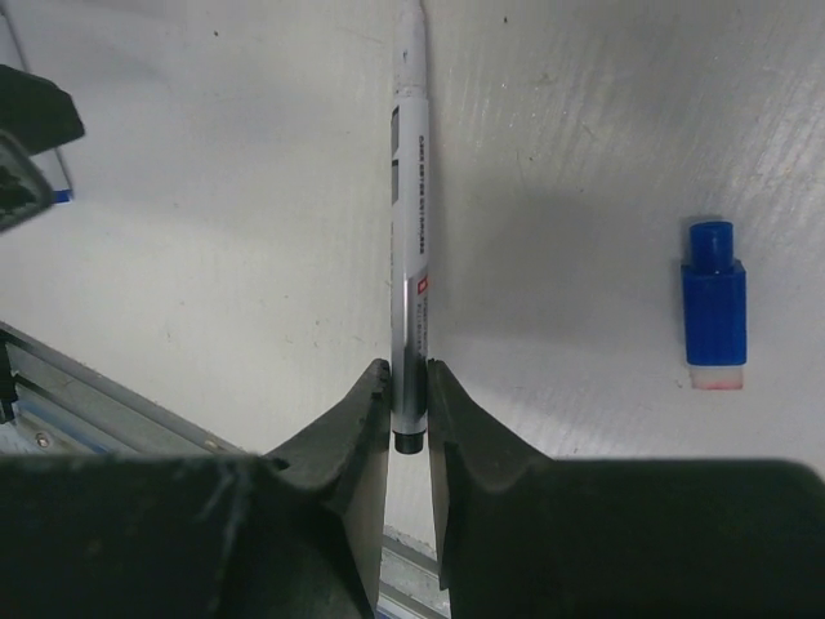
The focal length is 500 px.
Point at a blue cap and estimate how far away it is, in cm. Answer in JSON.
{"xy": [714, 295], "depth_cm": 11.5}
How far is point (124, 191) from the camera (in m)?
0.202
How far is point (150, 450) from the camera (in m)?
0.267
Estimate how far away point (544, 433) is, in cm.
15.9
